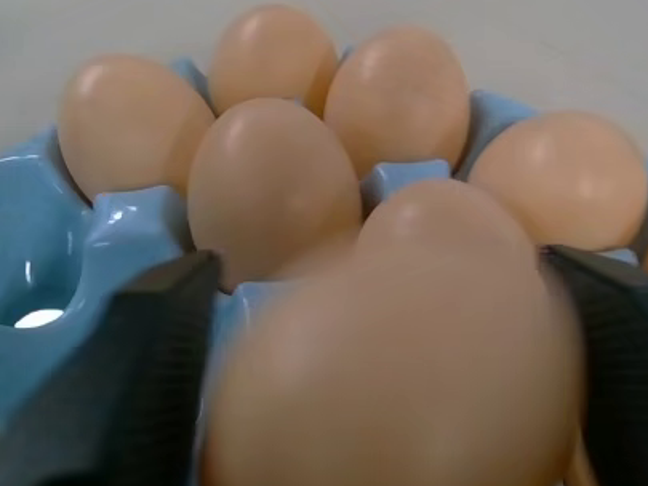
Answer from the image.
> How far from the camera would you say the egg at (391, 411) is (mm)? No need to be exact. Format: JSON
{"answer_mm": 67}
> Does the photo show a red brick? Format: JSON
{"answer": false}
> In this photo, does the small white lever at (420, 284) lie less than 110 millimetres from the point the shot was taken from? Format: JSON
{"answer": null}
